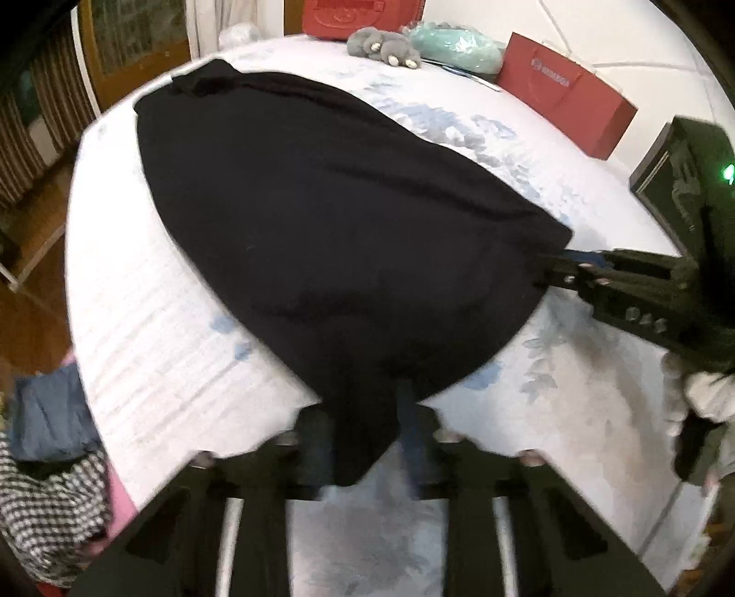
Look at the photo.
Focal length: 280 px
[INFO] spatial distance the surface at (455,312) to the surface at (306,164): 14.2 centimetres.
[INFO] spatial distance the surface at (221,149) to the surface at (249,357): 18.3 centimetres.
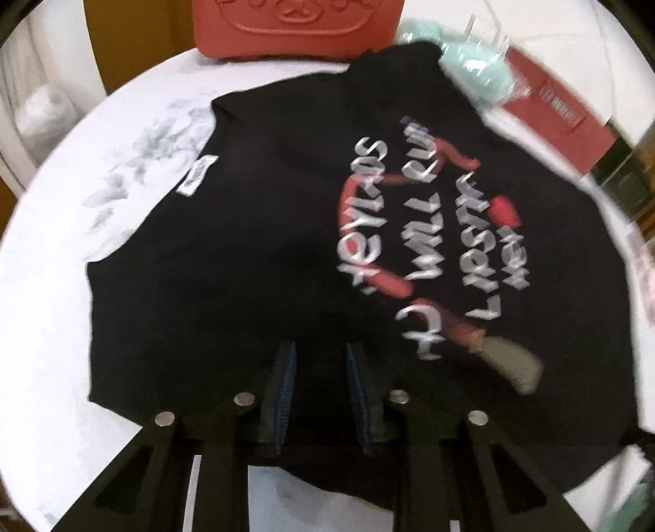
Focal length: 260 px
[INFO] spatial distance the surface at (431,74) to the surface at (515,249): 21.9 centimetres.
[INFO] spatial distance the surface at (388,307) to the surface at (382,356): 2.8 centimetres.
